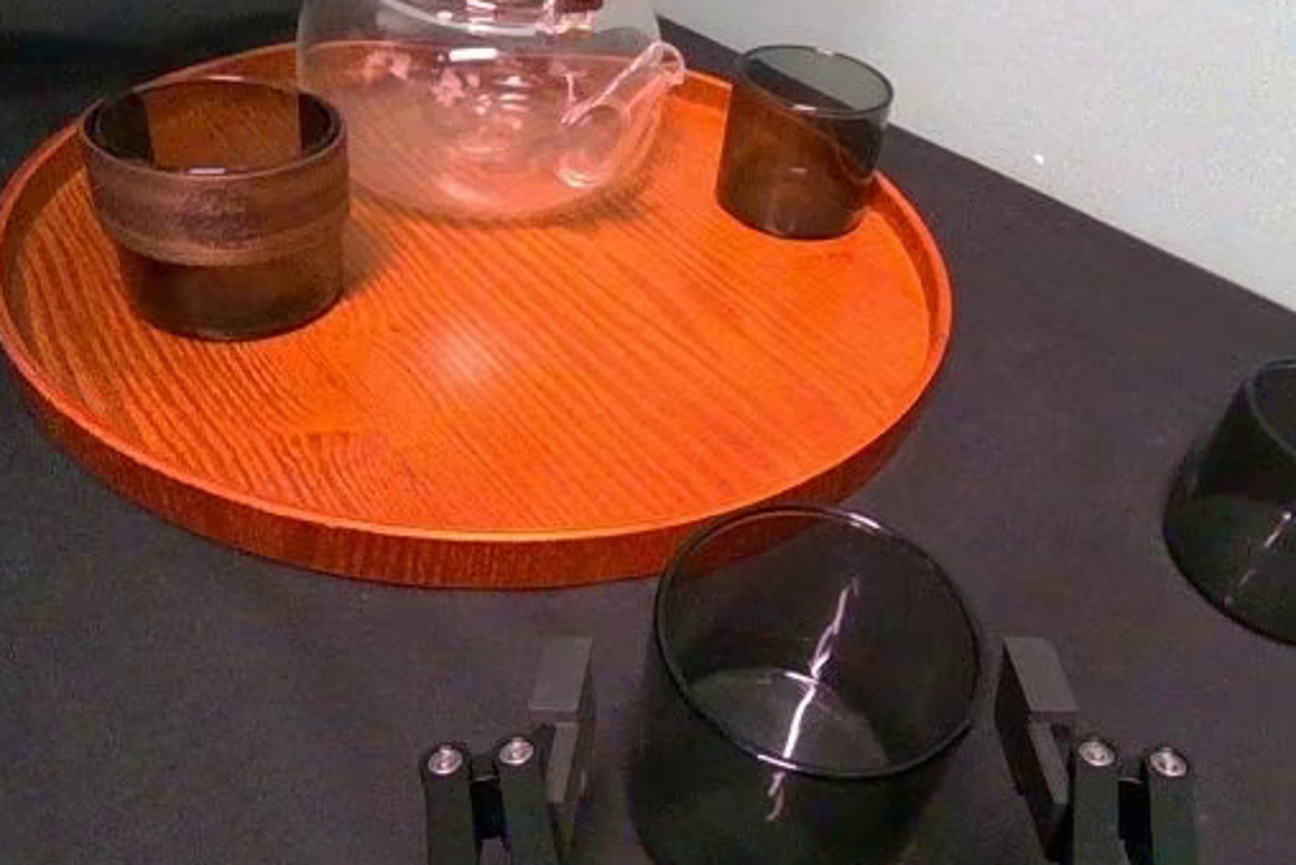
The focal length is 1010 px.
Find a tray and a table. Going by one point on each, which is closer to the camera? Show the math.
Tray: pixel (531, 355), depth ≈ 32.8 cm
Table: pixel (200, 815), depth ≈ 19.9 cm
Comparison: 19.9 < 32.8
Answer: table
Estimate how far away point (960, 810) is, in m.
0.230
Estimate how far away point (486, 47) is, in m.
0.347
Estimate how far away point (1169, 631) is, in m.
0.284
